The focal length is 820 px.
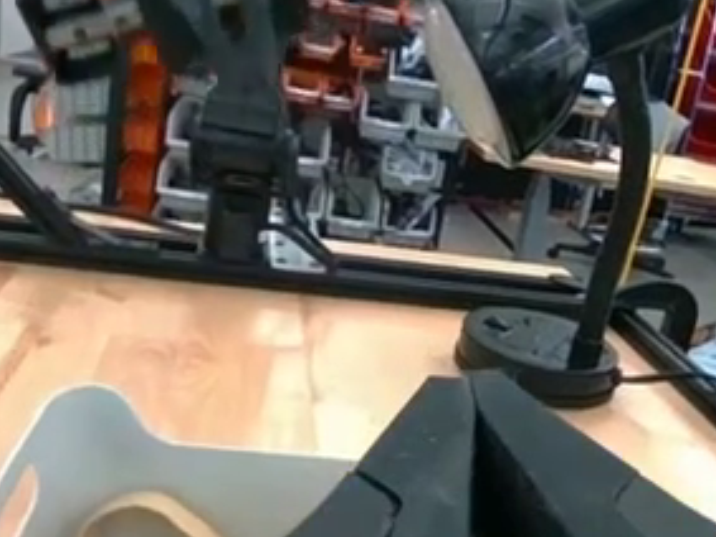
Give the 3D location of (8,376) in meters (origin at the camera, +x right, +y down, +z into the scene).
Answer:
(-0.211, 0.065, 0.503)

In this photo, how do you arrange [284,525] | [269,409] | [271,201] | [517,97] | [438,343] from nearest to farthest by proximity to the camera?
[284,525], [517,97], [269,409], [438,343], [271,201]

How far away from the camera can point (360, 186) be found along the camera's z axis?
2.384m

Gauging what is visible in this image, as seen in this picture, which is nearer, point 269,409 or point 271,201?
point 269,409

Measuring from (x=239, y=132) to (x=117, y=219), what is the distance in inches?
8.35

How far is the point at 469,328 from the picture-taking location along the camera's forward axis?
0.630 m

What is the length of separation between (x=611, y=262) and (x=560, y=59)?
17.1 centimetres

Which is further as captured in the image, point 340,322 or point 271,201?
point 271,201

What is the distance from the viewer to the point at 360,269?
775 mm

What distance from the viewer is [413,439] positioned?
0.271ft

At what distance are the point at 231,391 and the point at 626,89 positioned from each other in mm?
320

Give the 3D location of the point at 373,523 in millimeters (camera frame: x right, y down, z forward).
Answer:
(1, 20, 66)

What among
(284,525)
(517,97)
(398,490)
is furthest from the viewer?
(517,97)

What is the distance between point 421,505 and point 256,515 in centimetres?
31.1

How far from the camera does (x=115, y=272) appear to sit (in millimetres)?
699

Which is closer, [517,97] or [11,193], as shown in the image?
[517,97]

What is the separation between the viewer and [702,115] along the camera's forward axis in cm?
354.1

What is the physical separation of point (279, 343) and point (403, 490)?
1.803ft

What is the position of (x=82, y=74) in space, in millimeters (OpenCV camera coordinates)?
(-134, -94, 402)

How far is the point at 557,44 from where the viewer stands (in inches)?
18.96

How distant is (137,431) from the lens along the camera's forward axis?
35.1 centimetres

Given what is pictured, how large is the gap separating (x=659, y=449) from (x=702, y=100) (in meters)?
3.476

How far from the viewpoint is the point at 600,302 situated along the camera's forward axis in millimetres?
595
